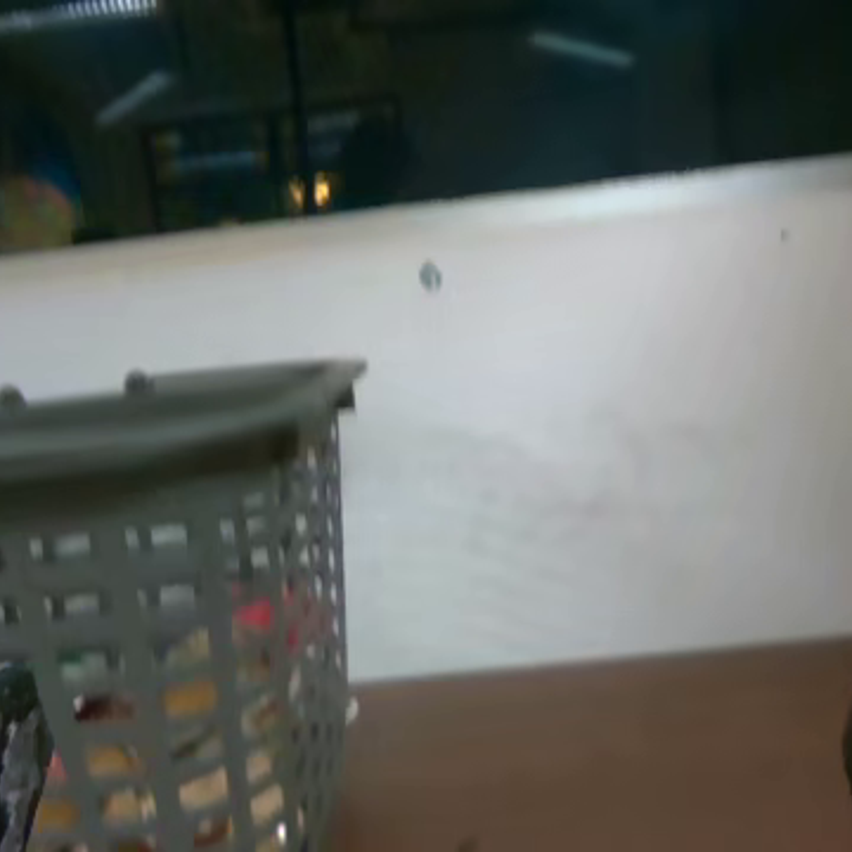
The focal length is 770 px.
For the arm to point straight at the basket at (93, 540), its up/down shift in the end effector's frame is 9.3 cm down.
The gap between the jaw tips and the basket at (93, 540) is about 24.5 cm.
